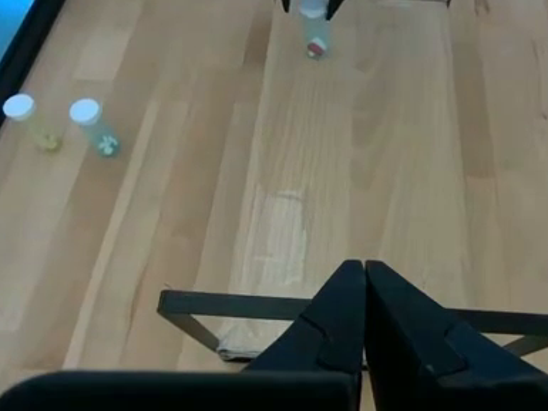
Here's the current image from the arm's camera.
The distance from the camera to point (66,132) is 51cm.
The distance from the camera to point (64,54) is 56cm.
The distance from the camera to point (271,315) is 21cm.
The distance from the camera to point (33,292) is 43cm.
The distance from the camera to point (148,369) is 39cm.
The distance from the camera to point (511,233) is 42cm.
